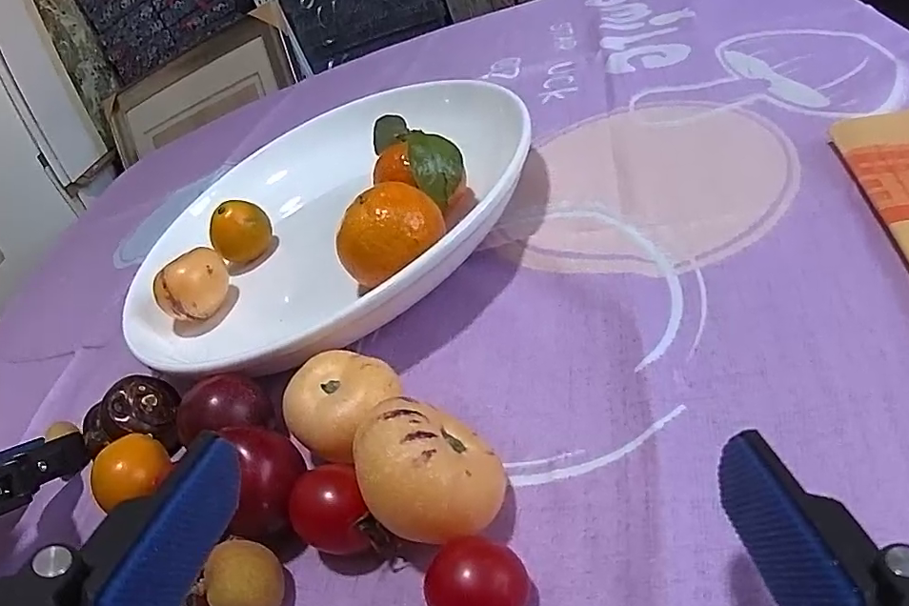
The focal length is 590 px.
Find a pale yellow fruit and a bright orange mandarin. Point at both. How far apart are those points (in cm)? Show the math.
Pale yellow fruit: at (246, 578), depth ~ 15.2 cm
Bright orange mandarin: at (393, 221), depth ~ 23.6 cm
Gap in the image plane ~ 12.1 cm
Depth gap = 23.6 - 15.2 = 8.4 cm
Total distance = sqrt(gap in the image plane**2 + depth gap**2) = sqrt(12.1**2 + 8.4**2) = 14.7 cm
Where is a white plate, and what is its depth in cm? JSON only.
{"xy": [298, 303], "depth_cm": 28.2}
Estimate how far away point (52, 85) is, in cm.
128.4
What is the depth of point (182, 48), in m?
1.436
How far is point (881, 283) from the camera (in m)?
0.177
